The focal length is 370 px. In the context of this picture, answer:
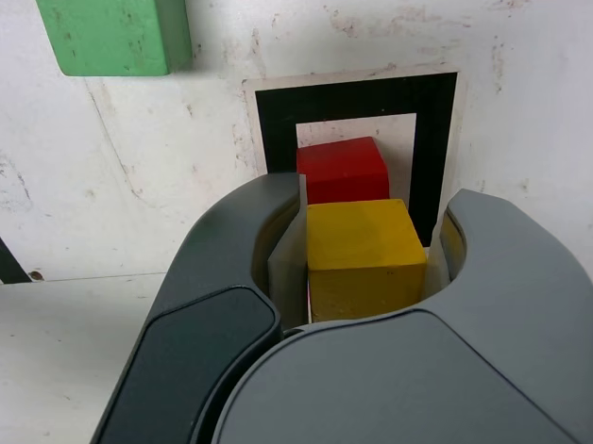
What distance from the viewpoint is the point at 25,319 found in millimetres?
267

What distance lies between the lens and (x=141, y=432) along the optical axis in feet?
0.179

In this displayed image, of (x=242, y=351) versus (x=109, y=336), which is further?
(x=109, y=336)

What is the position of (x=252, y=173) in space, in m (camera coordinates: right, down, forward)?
(-0.024, -0.027, 0.204)

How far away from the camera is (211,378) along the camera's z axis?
60 millimetres

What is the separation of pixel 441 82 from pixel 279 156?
8.8cm

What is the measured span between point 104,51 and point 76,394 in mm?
316

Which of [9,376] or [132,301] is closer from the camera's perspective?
[132,301]

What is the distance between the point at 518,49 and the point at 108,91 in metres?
0.195

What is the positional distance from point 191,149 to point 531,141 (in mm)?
180

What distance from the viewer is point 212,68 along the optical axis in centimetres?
17.2

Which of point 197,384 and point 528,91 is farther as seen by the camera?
point 528,91

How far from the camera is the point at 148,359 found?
64 mm

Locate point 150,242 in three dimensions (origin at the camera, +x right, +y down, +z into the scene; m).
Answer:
(-0.092, 0.013, 0.230)

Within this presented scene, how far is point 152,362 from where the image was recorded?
2.50 inches

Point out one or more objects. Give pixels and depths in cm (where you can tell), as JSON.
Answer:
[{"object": "green cube", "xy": [111, 34], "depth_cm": 13.1}, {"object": "yellow cube", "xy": [364, 252]}, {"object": "red cube", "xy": [341, 170], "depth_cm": 17.1}]

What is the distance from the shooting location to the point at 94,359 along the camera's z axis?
29.6 centimetres

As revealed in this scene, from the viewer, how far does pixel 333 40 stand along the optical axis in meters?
0.166
